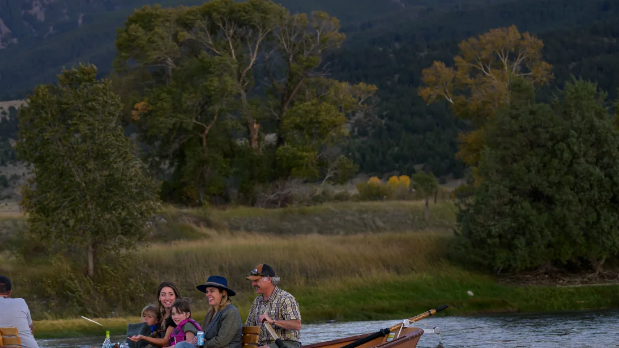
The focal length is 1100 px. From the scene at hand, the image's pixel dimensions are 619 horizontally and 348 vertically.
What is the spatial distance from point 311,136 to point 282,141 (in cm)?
229

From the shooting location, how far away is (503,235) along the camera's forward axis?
3860 centimetres

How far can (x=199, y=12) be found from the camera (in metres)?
56.5

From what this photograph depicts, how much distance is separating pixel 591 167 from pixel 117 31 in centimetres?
2820

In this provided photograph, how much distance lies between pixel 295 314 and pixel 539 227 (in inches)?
882

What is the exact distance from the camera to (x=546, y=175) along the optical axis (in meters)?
39.9

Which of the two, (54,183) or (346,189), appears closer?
(54,183)

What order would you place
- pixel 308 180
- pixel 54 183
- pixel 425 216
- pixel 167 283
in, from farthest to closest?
pixel 308 180 > pixel 425 216 > pixel 54 183 > pixel 167 283

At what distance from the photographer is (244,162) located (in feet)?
193

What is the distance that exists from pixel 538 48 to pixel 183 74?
1931 cm

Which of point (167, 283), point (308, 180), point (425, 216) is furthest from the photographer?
point (308, 180)

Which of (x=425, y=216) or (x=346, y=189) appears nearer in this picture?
(x=425, y=216)

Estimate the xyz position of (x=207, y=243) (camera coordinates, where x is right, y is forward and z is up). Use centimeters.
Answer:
(-379, 4082, -257)

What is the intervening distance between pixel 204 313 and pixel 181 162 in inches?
1064

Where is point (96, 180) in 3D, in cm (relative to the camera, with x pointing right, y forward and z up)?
(-673, 3457, -19)

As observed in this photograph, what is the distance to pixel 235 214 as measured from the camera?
52206mm

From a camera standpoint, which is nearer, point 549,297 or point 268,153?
point 549,297

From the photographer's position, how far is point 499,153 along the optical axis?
4077 centimetres

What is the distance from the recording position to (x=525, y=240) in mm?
38157

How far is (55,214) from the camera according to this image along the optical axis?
34.3 metres

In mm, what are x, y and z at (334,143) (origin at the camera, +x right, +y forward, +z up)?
(1374, 59837, 1653)

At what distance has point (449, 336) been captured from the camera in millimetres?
27592

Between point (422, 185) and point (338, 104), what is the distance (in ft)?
59.1
